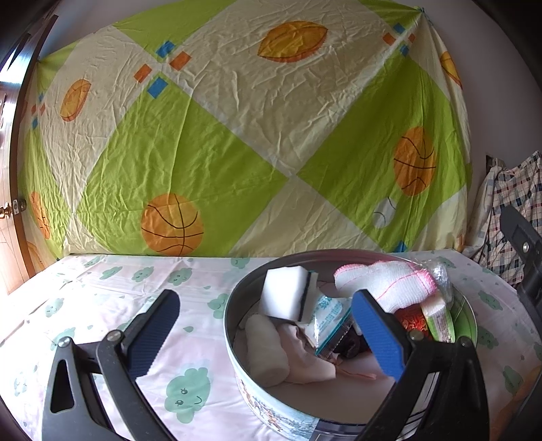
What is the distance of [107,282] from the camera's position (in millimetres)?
330

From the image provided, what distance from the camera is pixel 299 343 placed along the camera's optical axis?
168mm

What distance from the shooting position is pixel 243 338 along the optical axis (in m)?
0.209

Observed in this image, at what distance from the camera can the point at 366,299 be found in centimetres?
9.4

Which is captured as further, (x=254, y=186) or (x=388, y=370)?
(x=254, y=186)

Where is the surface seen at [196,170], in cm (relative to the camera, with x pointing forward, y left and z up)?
(35.8, 12.6, 11.4)

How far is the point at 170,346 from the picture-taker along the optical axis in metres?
0.202

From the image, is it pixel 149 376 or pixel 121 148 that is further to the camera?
pixel 121 148

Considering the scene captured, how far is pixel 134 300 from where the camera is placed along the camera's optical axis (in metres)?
0.284

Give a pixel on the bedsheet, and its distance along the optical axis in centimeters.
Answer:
(101, 281), 32.8 centimeters

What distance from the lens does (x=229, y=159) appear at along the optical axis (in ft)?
1.161

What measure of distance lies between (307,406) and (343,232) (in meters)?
0.358

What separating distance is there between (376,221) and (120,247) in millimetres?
610

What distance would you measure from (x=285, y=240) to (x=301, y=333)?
0.879 ft

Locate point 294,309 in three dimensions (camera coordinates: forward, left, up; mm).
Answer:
(183, -27, -73)

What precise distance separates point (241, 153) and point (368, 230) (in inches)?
12.24

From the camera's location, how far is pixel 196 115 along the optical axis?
0.325m

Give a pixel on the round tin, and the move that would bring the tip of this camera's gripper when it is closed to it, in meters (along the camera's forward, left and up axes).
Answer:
[236, 366], offset (-0.011, 0.019, -0.057)

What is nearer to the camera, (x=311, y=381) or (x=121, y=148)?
(x=311, y=381)
